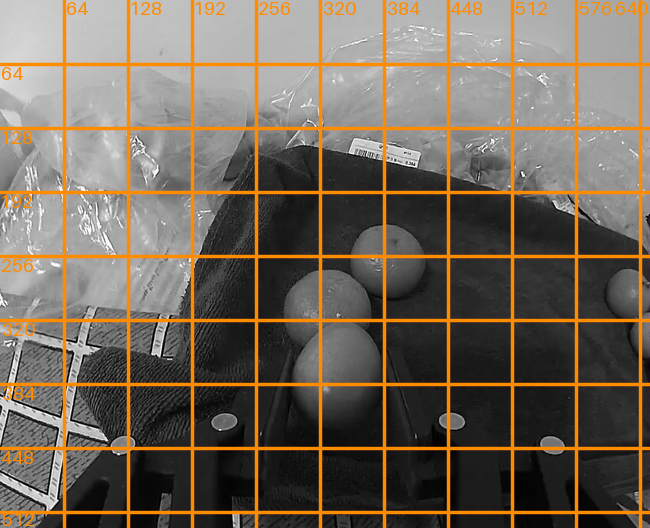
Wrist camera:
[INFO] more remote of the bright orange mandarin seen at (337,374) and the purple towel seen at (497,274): the purple towel
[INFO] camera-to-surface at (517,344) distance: 16.8 centimetres
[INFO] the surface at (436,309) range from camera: 18.2 centimetres
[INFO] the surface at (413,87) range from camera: 27.6 centimetres
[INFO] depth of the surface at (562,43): 25.6 centimetres
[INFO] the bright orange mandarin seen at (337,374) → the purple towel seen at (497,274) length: 16.0 centimetres
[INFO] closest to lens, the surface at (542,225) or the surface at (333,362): the surface at (333,362)
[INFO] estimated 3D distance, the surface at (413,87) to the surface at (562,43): 20.9 centimetres
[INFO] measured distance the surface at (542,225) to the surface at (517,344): 11.8 centimetres
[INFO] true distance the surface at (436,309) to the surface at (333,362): 9.9 centimetres
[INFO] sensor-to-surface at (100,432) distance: 11.1 centimetres
